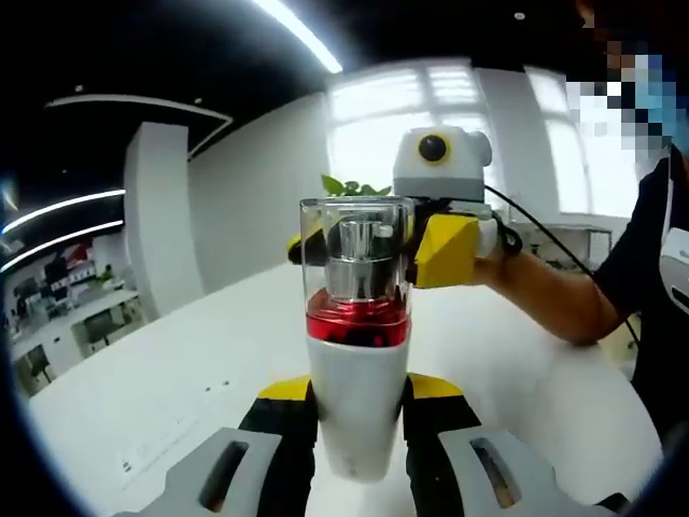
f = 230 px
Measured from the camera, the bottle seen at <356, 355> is 7 cm away.
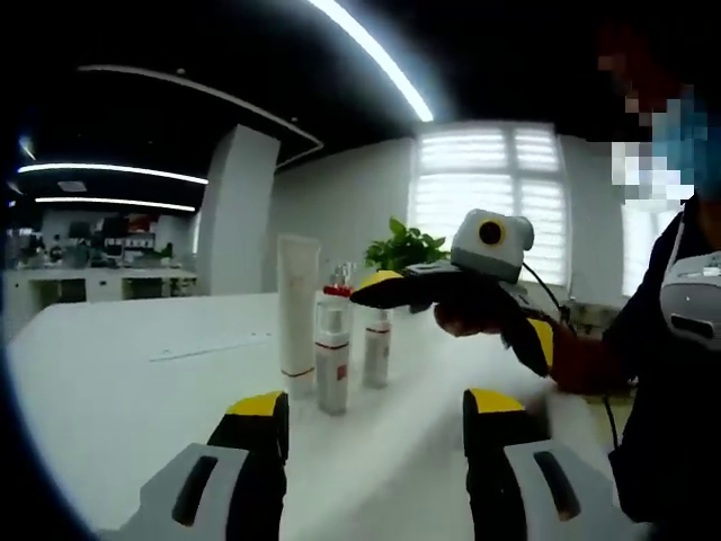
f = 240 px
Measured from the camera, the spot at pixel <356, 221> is 296 cm away.
